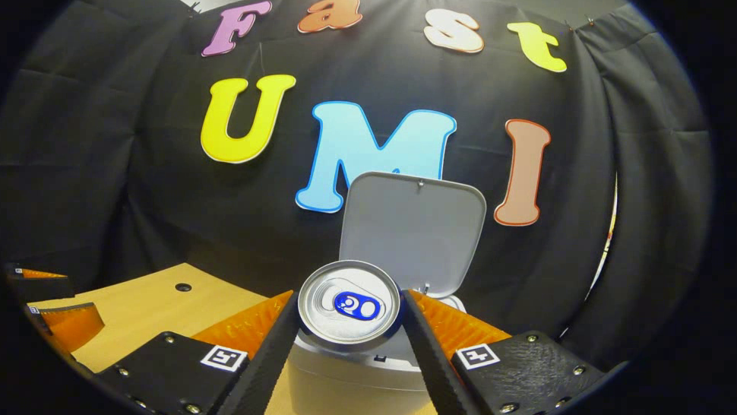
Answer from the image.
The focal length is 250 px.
Which lies at a shorter distance from the camera: the spot at 396,122 or the spot at 314,320?
Answer:
the spot at 314,320
From the camera, how far is the spot at 381,201?
Answer:
311 millimeters
Please tell me the depth of the spot at 356,112 as seen from the camera.
Answer:
524 millimeters
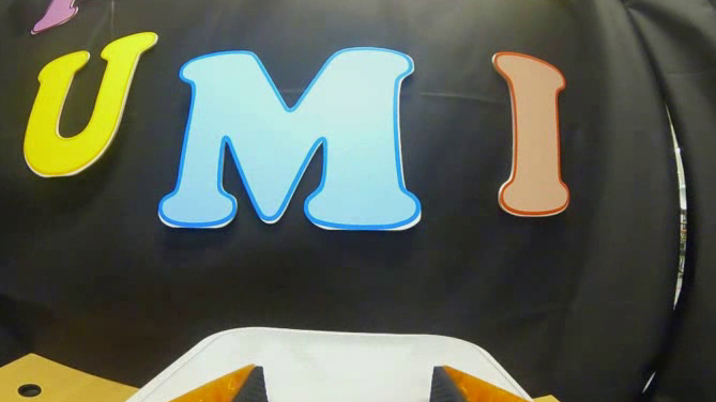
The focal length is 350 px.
From the camera, how far is the spot at 485,196?
Answer:
459 millimeters
Please tell me the depth of the spot at 318,129 as seen from the camera.
Answer:
426 millimeters
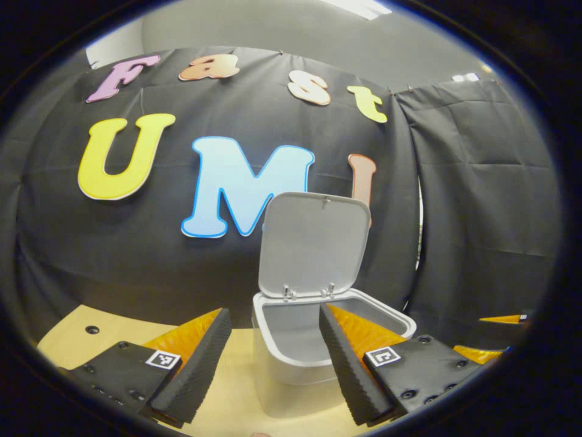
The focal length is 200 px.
From the camera, how far is the spot at 247,341?
Answer:
493 millimeters
Please tell me the depth of the spot at 251,132 as seen from the camera.
Answer:
605 millimeters
